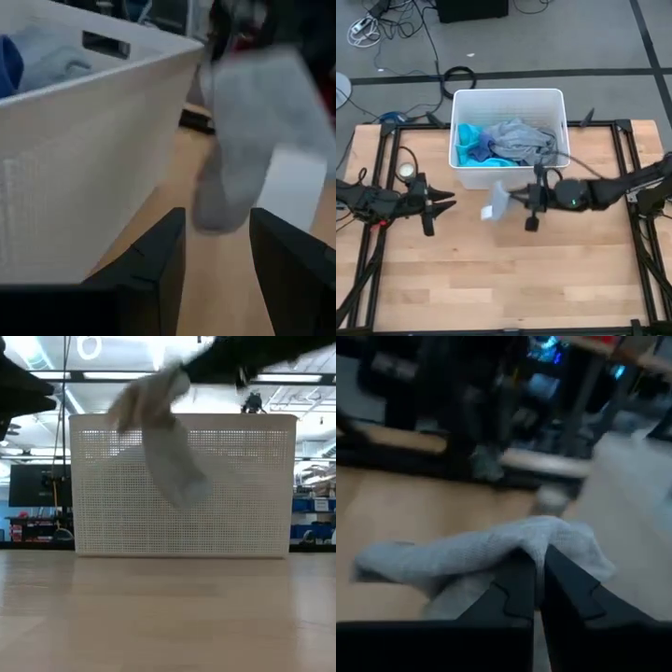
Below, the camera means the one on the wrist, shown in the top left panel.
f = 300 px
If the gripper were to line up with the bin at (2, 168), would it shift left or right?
My answer: left.

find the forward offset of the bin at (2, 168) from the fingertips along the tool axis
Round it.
1 in or so.

